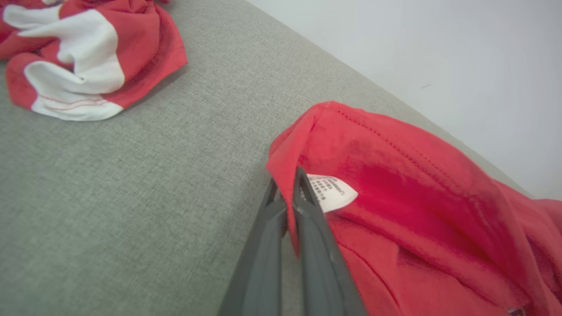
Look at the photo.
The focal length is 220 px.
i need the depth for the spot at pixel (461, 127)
Approx. 20.7 inches
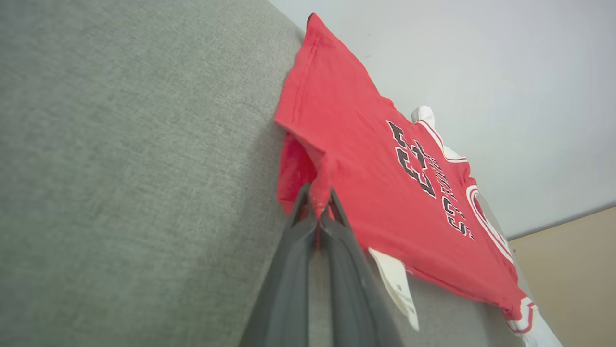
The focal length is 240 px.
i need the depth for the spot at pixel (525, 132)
Approx. 27.0 inches
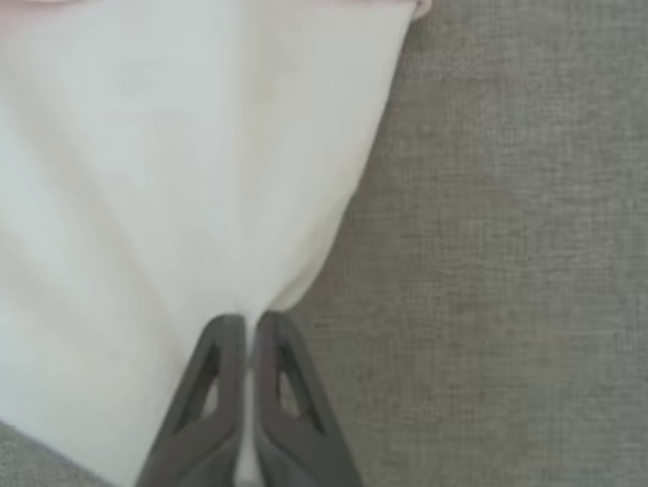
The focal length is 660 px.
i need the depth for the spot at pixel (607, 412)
Approx. 6.2 inches
